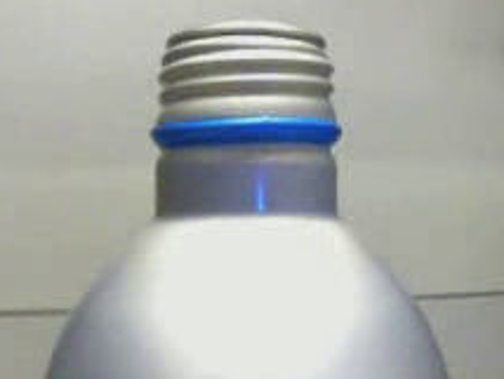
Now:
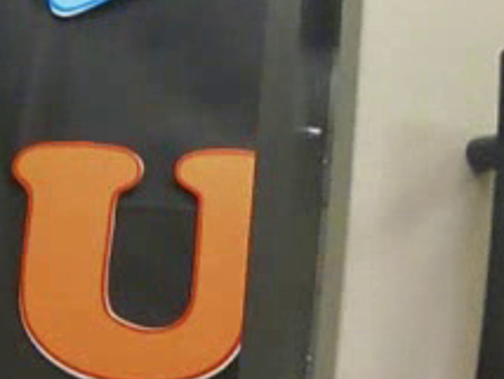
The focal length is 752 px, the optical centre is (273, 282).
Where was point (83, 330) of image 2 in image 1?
out of view
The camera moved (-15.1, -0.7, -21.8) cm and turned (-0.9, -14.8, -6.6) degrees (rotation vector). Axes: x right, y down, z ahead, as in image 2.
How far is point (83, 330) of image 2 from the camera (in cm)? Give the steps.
Match in image 1: out of view, so can't triangulate
Depth ≈ 75.9 cm
